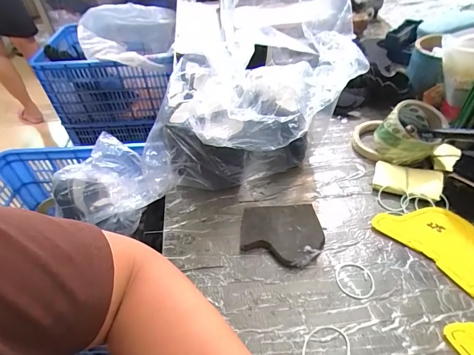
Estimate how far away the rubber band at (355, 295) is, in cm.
41.7
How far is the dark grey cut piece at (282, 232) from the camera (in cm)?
46.0
